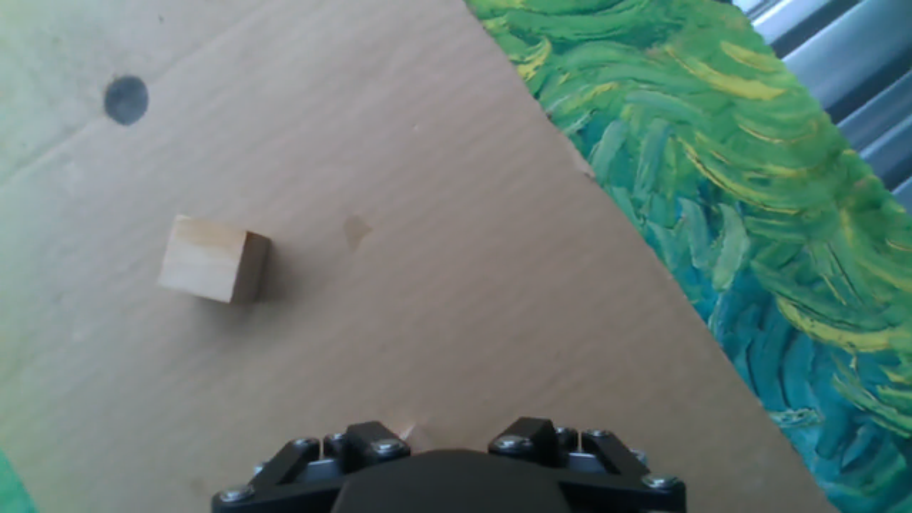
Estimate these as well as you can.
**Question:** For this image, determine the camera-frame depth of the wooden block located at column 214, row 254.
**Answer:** The camera is 0.261 meters from the wooden block located at column 214, row 254.

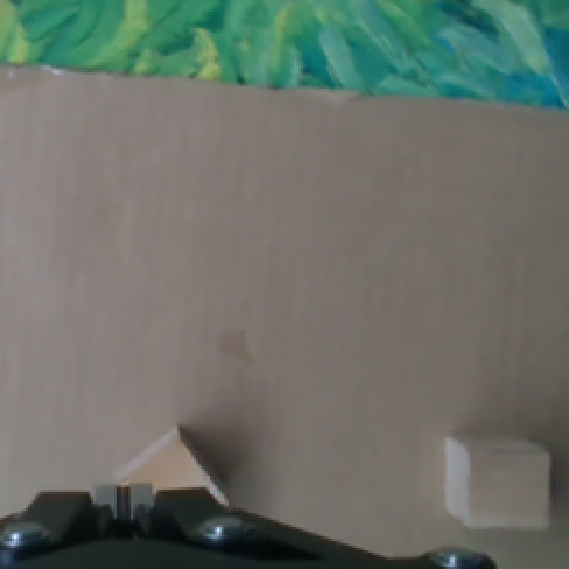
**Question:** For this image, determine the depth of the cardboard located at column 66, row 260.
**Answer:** The camera is 0.417 meters from the cardboard located at column 66, row 260.

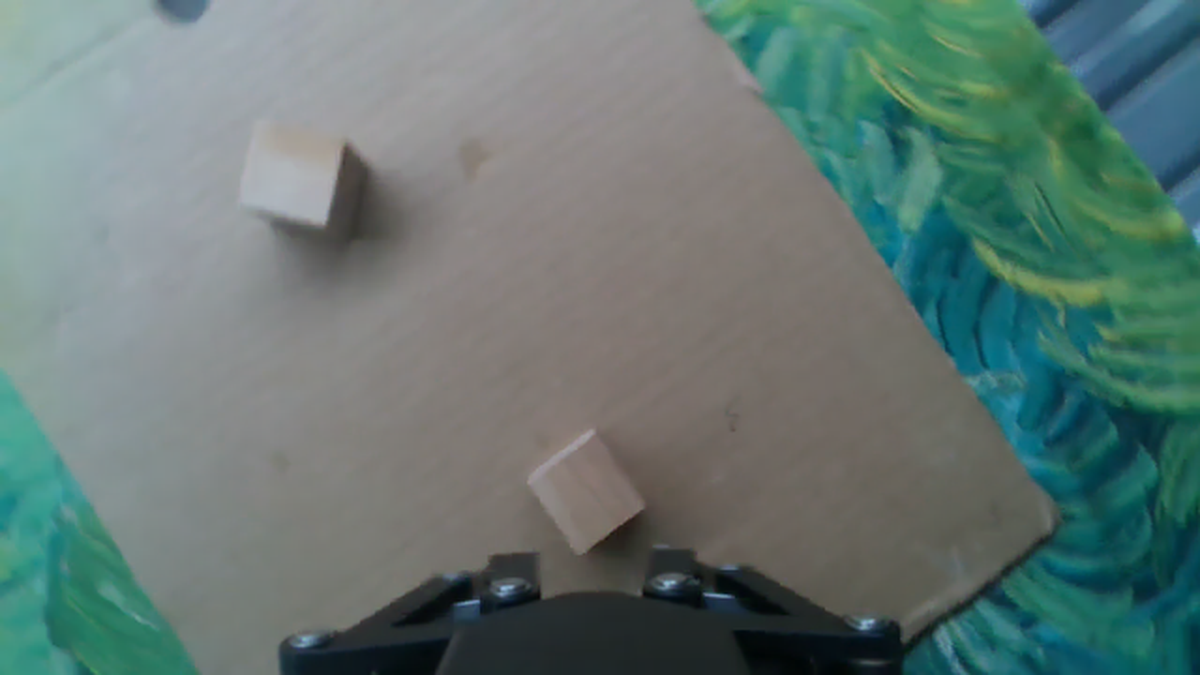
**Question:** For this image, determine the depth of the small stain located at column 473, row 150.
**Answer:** The camera is 0.317 meters from the small stain located at column 473, row 150.

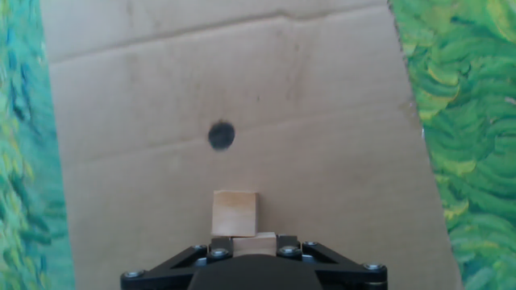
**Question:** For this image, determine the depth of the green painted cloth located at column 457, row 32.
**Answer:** The camera is 0.297 meters from the green painted cloth located at column 457, row 32.

